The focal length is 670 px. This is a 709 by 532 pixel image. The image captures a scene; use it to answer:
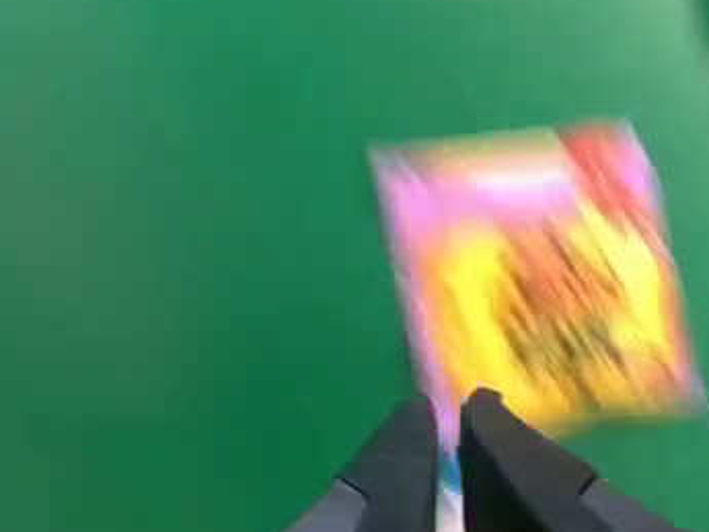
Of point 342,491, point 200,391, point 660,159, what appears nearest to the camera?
point 342,491

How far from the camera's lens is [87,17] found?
171 mm

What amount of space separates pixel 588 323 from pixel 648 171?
5.1cm

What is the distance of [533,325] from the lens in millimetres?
178

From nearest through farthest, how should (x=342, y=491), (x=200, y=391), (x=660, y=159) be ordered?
(x=342, y=491)
(x=200, y=391)
(x=660, y=159)

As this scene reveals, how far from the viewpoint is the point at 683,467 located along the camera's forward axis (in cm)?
18.6

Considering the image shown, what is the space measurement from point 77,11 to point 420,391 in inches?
5.07

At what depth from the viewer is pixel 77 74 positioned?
16.8 cm

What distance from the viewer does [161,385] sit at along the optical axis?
16.2 centimetres

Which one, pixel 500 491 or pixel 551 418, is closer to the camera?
pixel 500 491

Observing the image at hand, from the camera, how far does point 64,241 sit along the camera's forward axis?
0.162 meters

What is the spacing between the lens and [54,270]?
0.528ft

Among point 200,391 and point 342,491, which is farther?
point 200,391

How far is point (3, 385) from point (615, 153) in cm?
17.3

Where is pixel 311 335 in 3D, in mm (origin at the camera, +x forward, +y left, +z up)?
(171, 11, -18)

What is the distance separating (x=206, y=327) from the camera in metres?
0.166

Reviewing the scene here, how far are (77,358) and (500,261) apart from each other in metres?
0.110

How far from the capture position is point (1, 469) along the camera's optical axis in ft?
0.501

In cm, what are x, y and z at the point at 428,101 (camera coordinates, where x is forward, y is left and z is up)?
(18.5, -2.1, 4.5)

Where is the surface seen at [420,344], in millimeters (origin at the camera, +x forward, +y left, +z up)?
(171, -17, -20)

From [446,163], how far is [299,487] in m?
0.094

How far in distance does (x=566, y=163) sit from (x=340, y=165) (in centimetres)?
6.4

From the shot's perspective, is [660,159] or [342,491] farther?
[660,159]
